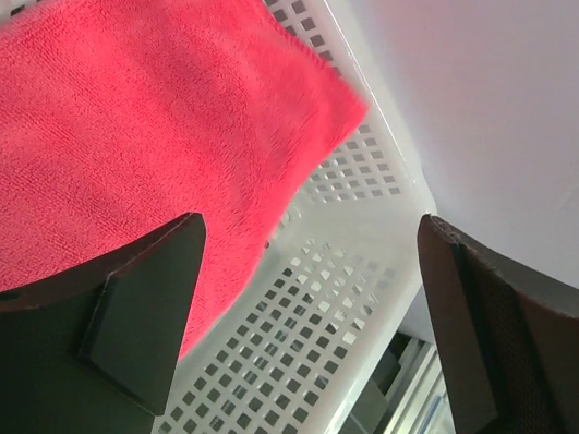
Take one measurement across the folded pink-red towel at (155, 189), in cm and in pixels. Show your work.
True span ≈ 16.3 cm
Endpoints: (23, 13), (237, 298)
Span in pixels = sqrt((237 - 23)^2 + (298 - 13)^2) = 356 px
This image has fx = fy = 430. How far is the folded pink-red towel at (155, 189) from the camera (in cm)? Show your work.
Distance from the camera = focal length * true span / span in pixels = 430 * 16.3 / 356 = 19.7 cm
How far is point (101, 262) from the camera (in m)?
0.093
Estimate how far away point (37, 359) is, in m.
0.062
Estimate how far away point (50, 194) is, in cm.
17.7
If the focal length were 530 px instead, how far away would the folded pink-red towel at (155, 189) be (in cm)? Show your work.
Distance from the camera = focal length * true span / span in pixels = 530 * 16.3 / 356 = 24.3 cm
